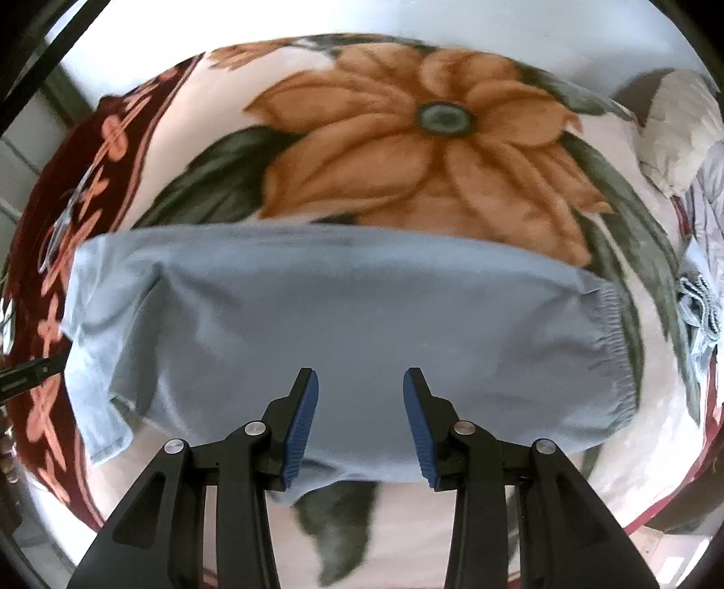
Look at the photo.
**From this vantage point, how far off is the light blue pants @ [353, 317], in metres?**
Depth: 0.20 metres.

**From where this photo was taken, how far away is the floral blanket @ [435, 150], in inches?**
Depth: 11 inches.

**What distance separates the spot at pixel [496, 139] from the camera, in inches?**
Depth: 11 inches.

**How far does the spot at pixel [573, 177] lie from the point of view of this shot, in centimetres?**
26 centimetres, roughly.

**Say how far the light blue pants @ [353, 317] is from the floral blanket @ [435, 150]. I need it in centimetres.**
Straight line: 21 centimetres.

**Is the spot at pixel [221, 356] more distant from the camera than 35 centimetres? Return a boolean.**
false

